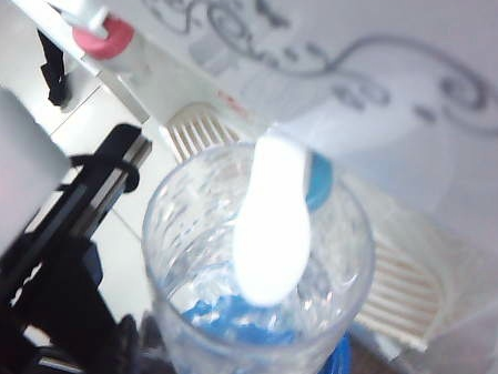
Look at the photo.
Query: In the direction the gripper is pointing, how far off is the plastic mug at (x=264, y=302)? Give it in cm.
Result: Close to 2.0 cm.
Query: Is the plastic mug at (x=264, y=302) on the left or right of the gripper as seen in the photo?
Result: It's right for the plastic mug at (x=264, y=302).
